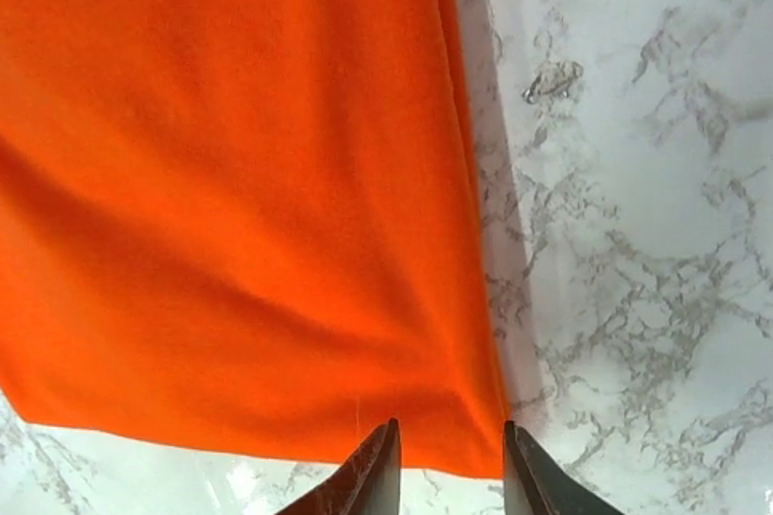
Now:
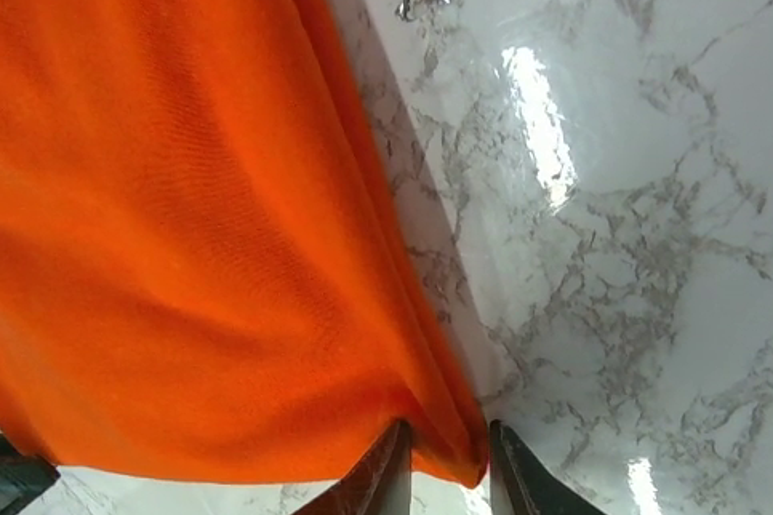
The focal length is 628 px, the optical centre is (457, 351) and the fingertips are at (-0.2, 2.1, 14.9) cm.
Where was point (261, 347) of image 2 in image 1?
[334, 342]
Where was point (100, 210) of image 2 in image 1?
[222, 210]
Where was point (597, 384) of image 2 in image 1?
[619, 401]
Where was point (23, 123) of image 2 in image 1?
[166, 126]
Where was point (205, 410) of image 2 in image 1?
[259, 389]
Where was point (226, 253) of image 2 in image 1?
[331, 262]
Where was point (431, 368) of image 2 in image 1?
[483, 375]
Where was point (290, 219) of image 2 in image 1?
[393, 239]
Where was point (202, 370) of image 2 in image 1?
[272, 354]
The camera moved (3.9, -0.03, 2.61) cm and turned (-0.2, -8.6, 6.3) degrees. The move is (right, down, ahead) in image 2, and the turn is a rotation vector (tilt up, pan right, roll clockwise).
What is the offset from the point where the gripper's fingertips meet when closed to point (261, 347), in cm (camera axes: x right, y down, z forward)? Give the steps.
Match in image 1: (334, 342)
Lens distortion: small
Corrected for the turn = (334, 342) rotated by (0.2, 8.6, -6.3) degrees = (429, 348)
Shift in x = 429 − 261 = 168 px
Pixels from centre = 429 − 457 = -28 px
Depth = (focal length × move right − pixels from centre × move ahead) ÷ shift = (628 × 3.9 − (-28) × 2.61) ÷ 168 = (2449.2 − (-73.08)) ÷ 168 = 2522.28 ÷ 168 = 15.0 cm
Right of the camera = (x − centre x) × depth ÷ focal length = (261 − 457) × 15.0 ÷ 628 = -4.7 cm
Down from the camera = (y − centre y) × depth ÷ focal length = (347 − 351) × 15.0 ÷ 628 = -0.1 cm
From the fingertips = (right, down, depth) − fingertips = (-4.7, -0.1, 15.0) − (-0.2, 2.1, 14.9) = (-4.5, -2.2, 0.1) cm
Would closing now pinch that exact spot? no
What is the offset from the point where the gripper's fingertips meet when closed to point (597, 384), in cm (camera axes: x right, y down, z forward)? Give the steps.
Match in image 1: (619, 401)
Lens distortion: small
Corrected for the turn = (619, 401) rotated by (0.2, 8.6, -6.3) degrees = (729, 377)
Shift in x = 729 − 597 = 132 px
Pixels from centre = 729 − 457 = 272 px
Depth = (focal length × move right − pixels from centre × move ahead) ÷ shift = (628 × 3.9 − 272 × 2.61) ÷ 132 = (2449.2 − 709.92) ÷ 132 = 1739.28 ÷ 132 = 13.2 cm
Right of the camera = (x − centre x) × depth ÷ focal length = (597 − 457) × 13.2 ÷ 628 = 2.9 cm
Down from the camera = (y − centre y) × depth ÷ focal length = (384 − 351) × 13.2 ÷ 628 = 0.7 cm
From the fingertips = (right, down, depth) − fingertips = (2.9, 0.7, 13.2) − (-0.2, 2.1, 14.9) = (3.1, -1.4, -1.7) cm
Would closing now pinch that exact spot? no
